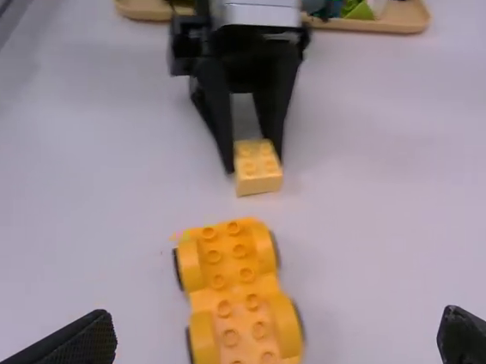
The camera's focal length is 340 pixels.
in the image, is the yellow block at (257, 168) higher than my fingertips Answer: yep
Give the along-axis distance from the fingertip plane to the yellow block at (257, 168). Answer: roughly 16cm
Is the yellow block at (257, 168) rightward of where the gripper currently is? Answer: nope
